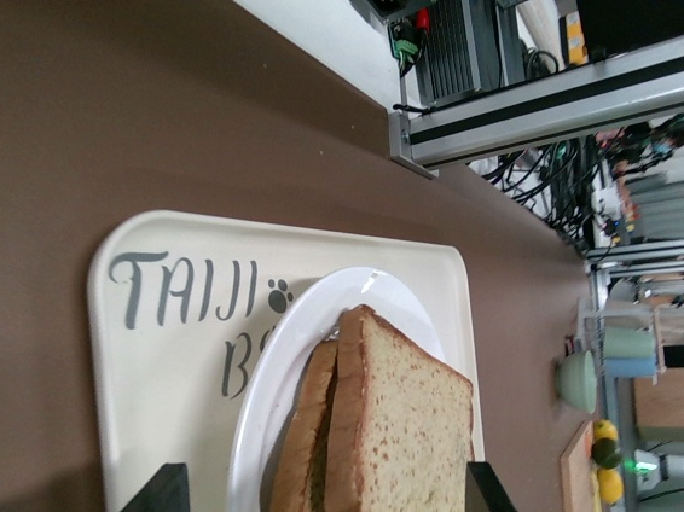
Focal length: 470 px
1. How far sideways, vertically and forward or back is the plate at 347,289 from the tool tip? No need to be exact.
0.00 m right, 0.06 m up and 0.11 m forward to reach the plate at 347,289.
